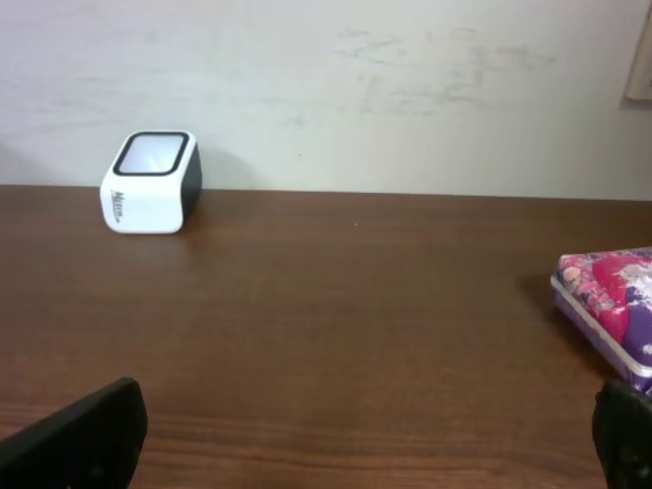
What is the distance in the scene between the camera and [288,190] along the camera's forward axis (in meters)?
0.639

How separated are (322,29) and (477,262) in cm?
33.6

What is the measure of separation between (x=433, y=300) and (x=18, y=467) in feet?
1.217

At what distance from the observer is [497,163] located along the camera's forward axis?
0.594 meters

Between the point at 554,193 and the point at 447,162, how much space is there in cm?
16.5

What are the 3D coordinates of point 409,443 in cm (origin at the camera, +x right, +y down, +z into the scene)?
(5.4, 12.8, 27.9)

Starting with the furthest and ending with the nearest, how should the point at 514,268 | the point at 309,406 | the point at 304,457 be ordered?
1. the point at 514,268
2. the point at 309,406
3. the point at 304,457

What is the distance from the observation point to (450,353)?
13.62 inches

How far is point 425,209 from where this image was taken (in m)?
0.578

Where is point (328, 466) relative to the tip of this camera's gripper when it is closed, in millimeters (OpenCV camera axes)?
(-6, 100, 173)

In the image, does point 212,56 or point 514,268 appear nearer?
point 514,268

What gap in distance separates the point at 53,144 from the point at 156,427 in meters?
0.505

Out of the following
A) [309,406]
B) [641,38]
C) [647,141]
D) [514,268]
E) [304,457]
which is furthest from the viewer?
[647,141]

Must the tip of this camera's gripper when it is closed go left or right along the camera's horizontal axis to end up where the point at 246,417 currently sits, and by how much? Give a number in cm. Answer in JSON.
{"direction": "left", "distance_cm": 6.1}

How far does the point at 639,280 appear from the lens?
32.6 centimetres

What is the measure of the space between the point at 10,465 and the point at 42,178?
28.05 inches

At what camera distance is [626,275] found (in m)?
0.334

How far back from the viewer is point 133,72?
0.584m

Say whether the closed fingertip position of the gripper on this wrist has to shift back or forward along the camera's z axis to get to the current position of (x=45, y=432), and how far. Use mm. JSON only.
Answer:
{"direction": "back", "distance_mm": 20}

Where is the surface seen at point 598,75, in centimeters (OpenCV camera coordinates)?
(34.6, -21.5, 52.7)

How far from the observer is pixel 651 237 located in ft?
1.651

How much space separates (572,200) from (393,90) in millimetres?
302

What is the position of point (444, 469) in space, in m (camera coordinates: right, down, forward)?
(0.072, 0.137, 0.262)

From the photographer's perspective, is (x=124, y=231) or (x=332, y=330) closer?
(x=332, y=330)

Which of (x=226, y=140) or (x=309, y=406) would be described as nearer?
(x=309, y=406)

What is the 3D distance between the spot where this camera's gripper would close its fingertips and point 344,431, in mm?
214

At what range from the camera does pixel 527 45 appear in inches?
20.51
